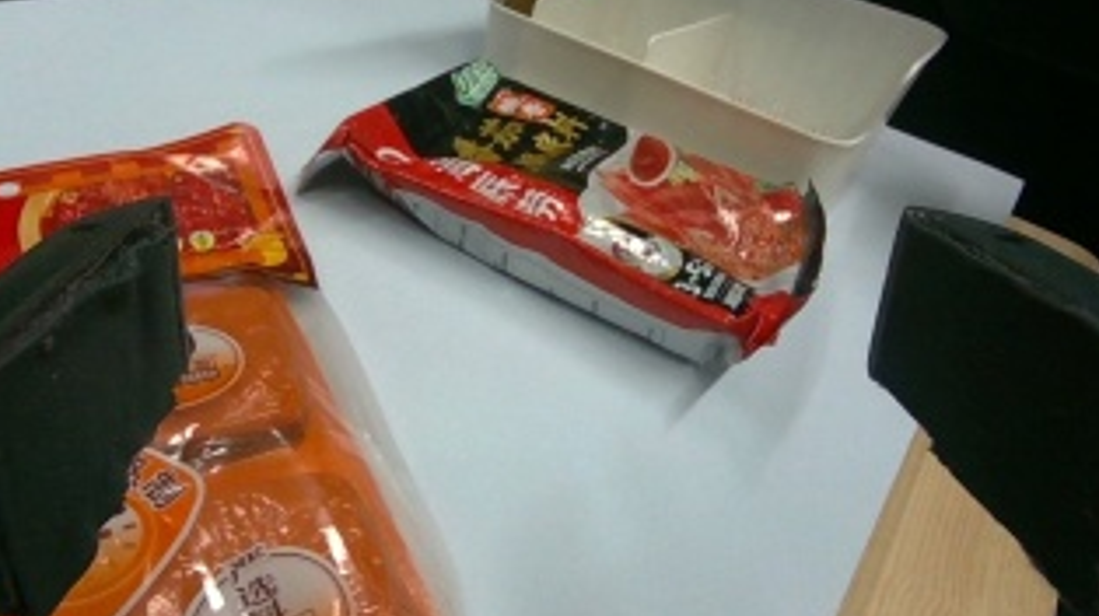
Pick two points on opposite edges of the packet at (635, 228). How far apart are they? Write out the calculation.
Real size ≈ 19.6 cm
Edges: (350, 118), (810, 297)
Size in pixels = sqrt((810 - 350)^2 + (297 - 118)^2) = 494 px
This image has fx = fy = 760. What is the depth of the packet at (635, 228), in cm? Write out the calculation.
Depth = focal length * real size / size in pixels = 760 * 19.6 / 494 = 30.2 cm
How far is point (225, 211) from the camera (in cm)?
28.7
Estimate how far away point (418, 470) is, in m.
0.221
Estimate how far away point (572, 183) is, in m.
0.329
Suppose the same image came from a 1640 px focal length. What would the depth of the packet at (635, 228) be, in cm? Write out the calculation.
Depth = focal length * real size / size in pixels = 1640 * 19.6 / 494 = 65.1 cm
